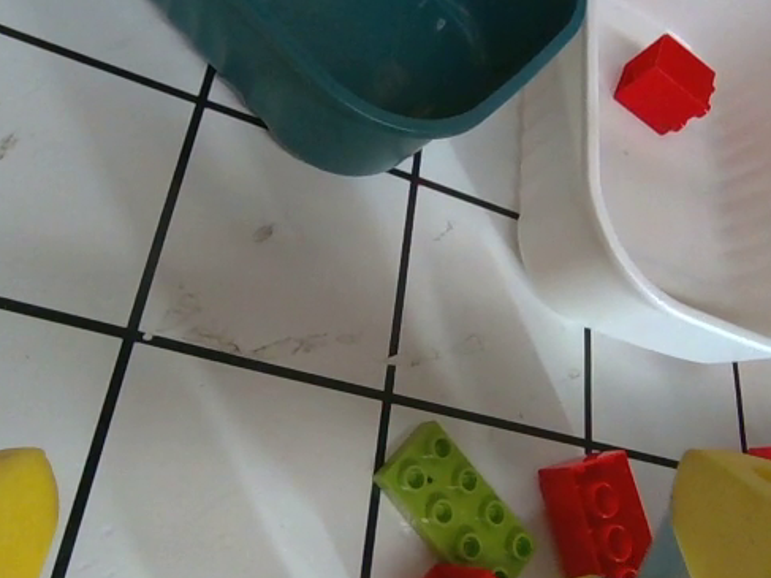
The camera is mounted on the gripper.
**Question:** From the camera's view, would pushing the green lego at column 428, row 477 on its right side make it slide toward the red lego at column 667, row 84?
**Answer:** no

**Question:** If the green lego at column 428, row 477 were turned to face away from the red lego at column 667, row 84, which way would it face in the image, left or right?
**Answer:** left

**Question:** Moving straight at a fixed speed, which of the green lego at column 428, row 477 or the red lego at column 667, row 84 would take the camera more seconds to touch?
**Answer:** the red lego

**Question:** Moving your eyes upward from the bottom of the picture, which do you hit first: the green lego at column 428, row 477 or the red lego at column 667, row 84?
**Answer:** the green lego

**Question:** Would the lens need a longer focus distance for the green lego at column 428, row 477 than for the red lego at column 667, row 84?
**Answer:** no

